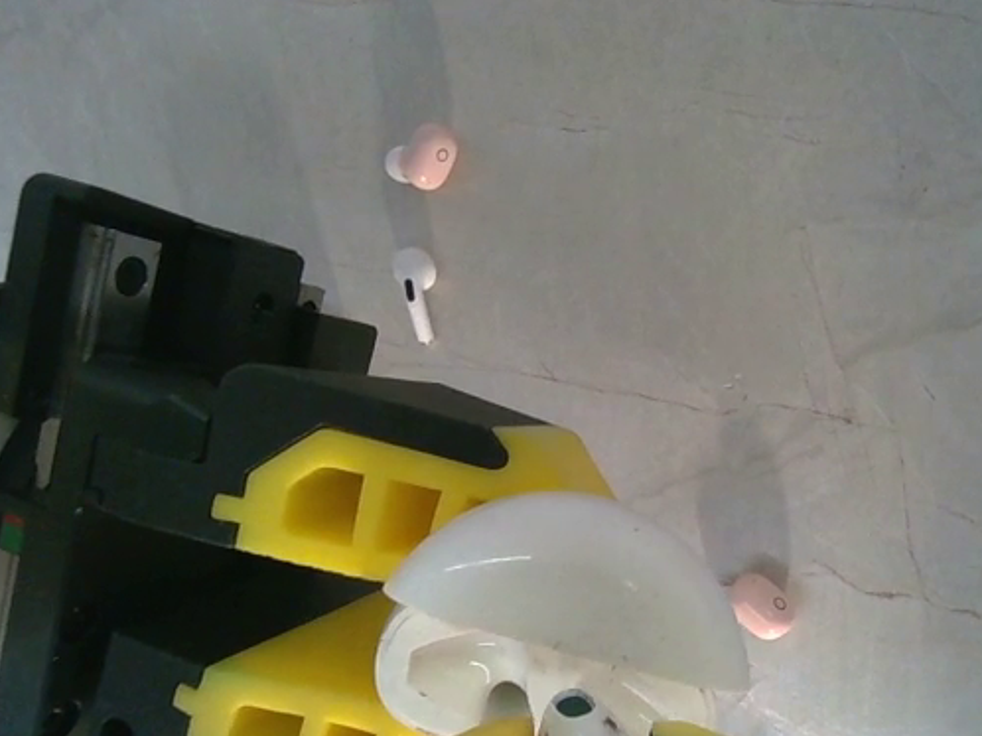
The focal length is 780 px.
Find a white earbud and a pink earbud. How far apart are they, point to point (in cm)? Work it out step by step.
White earbud: pixel (413, 261), depth ≈ 27.0 cm
Pink earbud: pixel (420, 162), depth ≈ 25.8 cm
Gap in the image plane ≈ 3.0 cm
Depth gap = 27.0 - 25.8 = 1.2 cm
Distance = sqrt(gap in the image plane^2 + depth gap^2) = sqrt(3.0^2 + 1.2^2) = 3.2 cm
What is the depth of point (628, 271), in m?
0.249
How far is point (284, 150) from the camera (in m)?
0.292
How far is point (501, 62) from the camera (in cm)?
25.4
